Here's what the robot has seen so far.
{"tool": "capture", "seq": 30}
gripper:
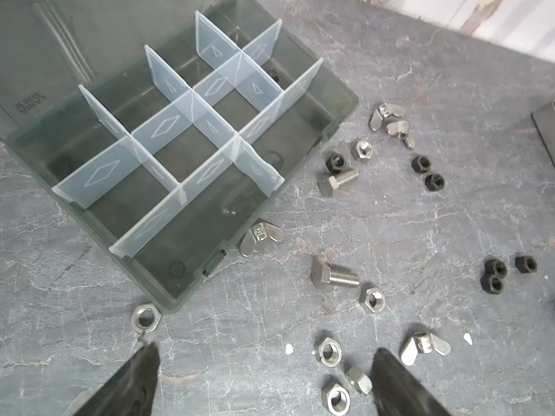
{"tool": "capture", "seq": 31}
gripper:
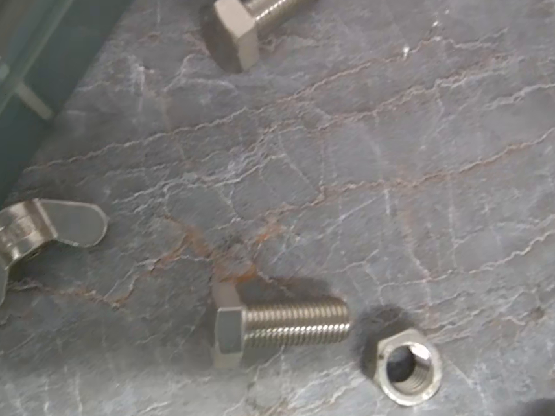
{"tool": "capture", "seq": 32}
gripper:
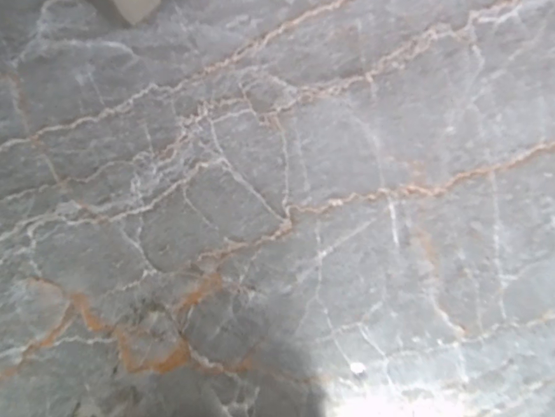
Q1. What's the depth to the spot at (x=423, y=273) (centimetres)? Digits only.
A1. 10.9

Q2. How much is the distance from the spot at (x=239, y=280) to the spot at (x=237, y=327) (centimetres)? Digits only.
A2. 1.1

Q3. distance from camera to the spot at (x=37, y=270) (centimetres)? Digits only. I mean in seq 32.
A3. 9.2

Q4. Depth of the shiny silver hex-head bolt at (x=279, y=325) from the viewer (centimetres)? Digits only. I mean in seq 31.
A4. 15.1

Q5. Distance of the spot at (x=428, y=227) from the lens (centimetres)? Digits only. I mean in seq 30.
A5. 35.7

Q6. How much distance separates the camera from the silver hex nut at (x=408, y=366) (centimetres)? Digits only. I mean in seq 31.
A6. 17.1

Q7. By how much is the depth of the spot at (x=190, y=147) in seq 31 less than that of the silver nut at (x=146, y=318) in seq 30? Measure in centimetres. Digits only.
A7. 7.8

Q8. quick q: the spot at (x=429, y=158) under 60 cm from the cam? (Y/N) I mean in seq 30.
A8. Y

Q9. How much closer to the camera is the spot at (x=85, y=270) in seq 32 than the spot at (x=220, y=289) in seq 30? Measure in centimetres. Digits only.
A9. 17.5

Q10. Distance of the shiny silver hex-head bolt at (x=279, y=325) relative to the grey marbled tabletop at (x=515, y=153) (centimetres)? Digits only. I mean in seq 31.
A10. 11.4

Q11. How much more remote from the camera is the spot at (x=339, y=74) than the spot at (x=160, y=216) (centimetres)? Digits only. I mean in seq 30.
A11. 15.8

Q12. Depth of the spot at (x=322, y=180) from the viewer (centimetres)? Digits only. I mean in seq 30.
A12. 32.3

